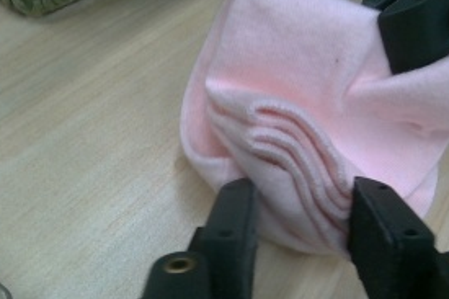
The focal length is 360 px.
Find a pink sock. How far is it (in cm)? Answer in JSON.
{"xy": [304, 118], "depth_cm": 8.4}
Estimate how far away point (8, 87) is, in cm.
11.4
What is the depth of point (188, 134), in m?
0.101
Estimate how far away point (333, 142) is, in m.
0.093
